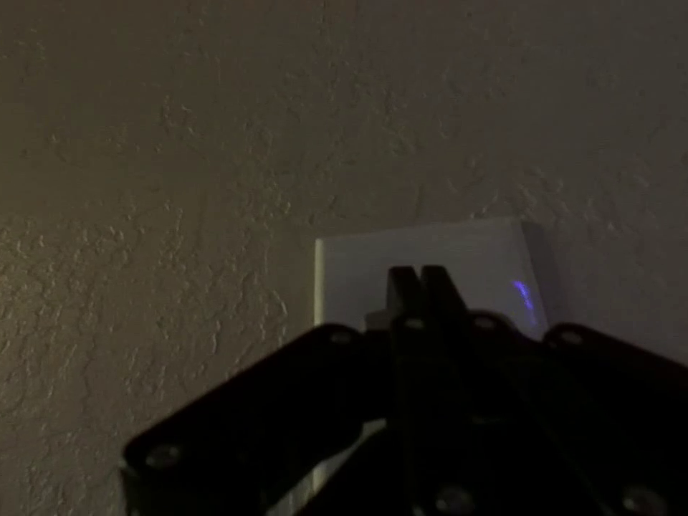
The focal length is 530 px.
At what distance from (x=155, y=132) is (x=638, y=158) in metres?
0.230

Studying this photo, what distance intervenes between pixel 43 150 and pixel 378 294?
0.698 ft

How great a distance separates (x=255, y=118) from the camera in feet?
0.889

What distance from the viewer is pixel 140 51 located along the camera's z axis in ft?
1.065

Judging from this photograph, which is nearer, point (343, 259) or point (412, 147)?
point (343, 259)

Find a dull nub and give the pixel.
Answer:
[375,320]

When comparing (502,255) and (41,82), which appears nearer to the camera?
(502,255)

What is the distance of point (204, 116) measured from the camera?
0.279 meters

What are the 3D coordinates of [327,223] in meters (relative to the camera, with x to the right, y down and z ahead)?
(-0.007, -0.015, 0.226)

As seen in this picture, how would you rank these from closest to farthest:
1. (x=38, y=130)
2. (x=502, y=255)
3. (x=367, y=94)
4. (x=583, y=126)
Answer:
1. (x=502, y=255)
2. (x=583, y=126)
3. (x=367, y=94)
4. (x=38, y=130)

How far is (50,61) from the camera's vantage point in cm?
33.8

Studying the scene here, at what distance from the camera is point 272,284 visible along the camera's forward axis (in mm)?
215

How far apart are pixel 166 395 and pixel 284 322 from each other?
0.052m

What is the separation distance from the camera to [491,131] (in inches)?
9.32

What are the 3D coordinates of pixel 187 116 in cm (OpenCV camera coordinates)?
(-8.5, -7.7, 28.2)

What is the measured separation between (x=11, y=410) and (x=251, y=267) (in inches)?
4.33

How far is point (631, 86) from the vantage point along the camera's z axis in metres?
0.236

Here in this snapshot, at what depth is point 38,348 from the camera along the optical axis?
8.57 inches
